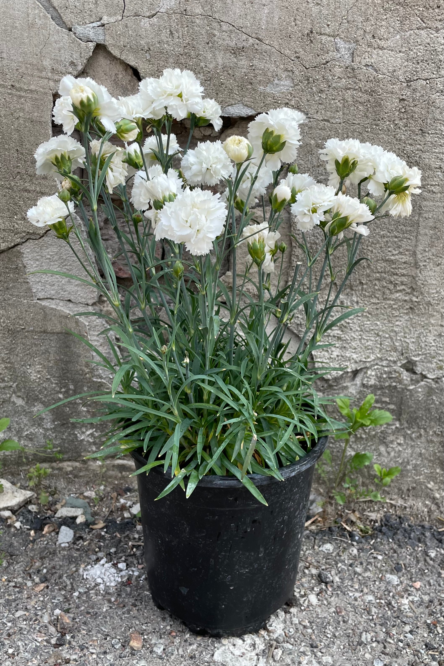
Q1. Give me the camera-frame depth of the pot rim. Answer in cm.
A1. 69.2

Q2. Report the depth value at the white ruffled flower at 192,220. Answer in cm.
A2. 58.0

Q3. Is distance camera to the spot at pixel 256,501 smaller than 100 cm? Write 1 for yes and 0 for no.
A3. 1

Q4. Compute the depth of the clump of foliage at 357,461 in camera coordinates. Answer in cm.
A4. 87.8

